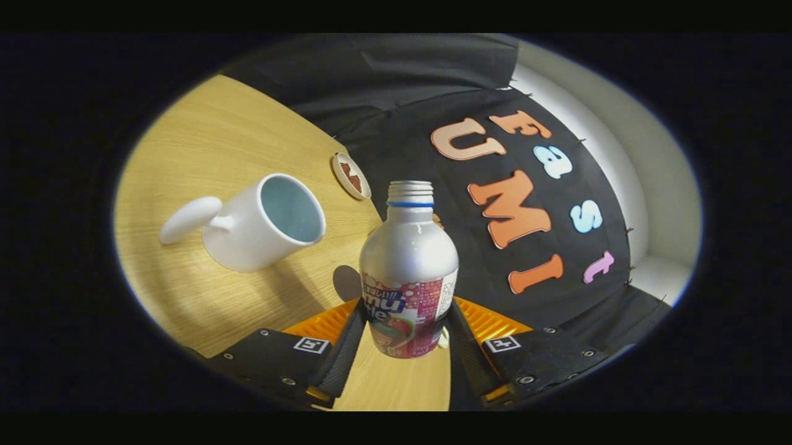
> Does the silver aluminium bottle near (x=408, y=260) fit in 100 millimeters of space side to side?
Yes
> What depth would a depth sensor at the camera report for the silver aluminium bottle near (x=408, y=260)?
Around 106 millimeters.
> Can you tell how far the white cup near (x=262, y=223) is from the camera?
The camera is 112 millimeters from the white cup near (x=262, y=223).
